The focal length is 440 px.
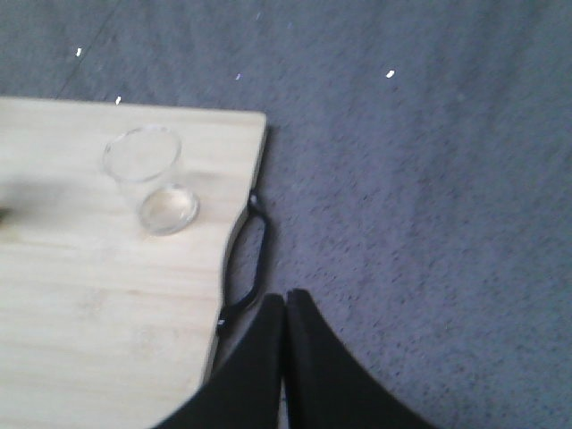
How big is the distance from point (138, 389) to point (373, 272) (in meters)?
0.17

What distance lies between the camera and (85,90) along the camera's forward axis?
17.63 inches

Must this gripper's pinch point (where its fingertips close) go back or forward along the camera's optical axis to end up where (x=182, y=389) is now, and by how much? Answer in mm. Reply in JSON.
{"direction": "forward", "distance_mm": 129}

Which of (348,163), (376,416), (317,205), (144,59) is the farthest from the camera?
(144,59)

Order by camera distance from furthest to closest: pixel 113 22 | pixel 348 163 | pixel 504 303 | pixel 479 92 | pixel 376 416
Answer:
1. pixel 113 22
2. pixel 479 92
3. pixel 348 163
4. pixel 504 303
5. pixel 376 416

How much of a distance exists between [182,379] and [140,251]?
97 mm

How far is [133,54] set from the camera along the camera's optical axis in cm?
48.2

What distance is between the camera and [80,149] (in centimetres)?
37.2

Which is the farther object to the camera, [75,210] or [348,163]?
[348,163]

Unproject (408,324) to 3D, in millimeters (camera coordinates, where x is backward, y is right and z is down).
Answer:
(-285, 77, 77)

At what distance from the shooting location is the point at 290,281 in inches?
12.05

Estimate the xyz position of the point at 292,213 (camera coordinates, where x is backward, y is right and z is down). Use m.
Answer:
(-0.344, 0.002, 0.006)

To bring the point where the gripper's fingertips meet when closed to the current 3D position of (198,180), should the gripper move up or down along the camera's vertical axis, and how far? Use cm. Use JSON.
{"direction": "up", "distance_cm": 5.1}

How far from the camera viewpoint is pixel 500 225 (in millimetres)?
331

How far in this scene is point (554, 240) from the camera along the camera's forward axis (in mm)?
321

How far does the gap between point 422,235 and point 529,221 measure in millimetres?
83

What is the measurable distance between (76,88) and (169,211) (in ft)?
0.71

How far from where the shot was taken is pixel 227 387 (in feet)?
0.24

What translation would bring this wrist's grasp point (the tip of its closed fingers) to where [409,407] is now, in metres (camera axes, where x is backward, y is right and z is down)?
(-0.137, 0.068, 0.084)

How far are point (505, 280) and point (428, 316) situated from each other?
63 mm

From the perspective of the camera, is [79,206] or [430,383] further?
[79,206]

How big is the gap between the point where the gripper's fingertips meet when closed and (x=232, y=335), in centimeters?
17.9

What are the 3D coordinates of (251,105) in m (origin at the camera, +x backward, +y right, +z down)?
(-0.427, -0.037, -0.097)

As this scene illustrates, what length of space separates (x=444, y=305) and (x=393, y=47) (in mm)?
301

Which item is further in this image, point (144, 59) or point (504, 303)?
point (144, 59)

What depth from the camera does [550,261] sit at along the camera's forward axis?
311 mm

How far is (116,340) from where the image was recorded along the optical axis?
10.44 inches
